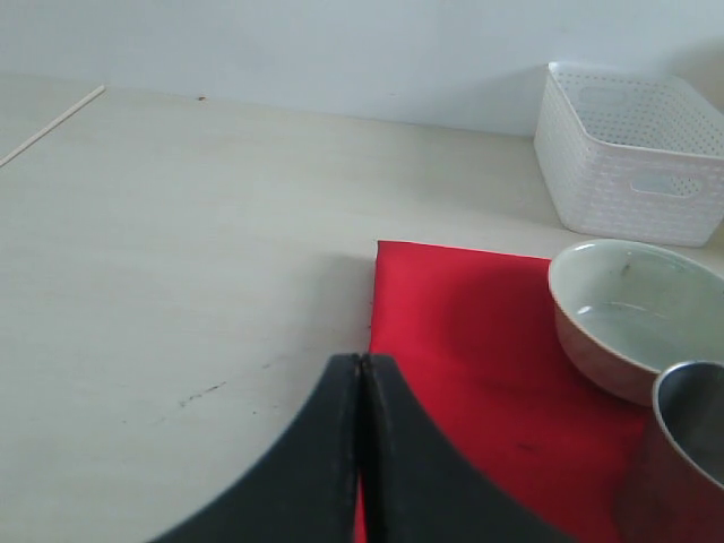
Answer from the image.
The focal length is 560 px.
Depth of point x=372, y=417 from the viewer?
Depth: 9.1 centimetres.
Camera-to-point x=551, y=453 range?
Around 29.4 centimetres.
Does the camera see point x=111, y=208 at a greater distance than point x=212, y=322? True or false?
True.
Estimate, in the real 3D scene, the distance from point x=551, y=453 to point x=213, y=277.
Approximately 25.0 centimetres.
Point x=91, y=207 closer than 22 centimetres to the lens? True or false?
False.
Estimate depth: point x=213, y=277.
Depth: 40.6 centimetres.
What is the depth value of point x=475, y=155?
Approximately 61.0 centimetres.
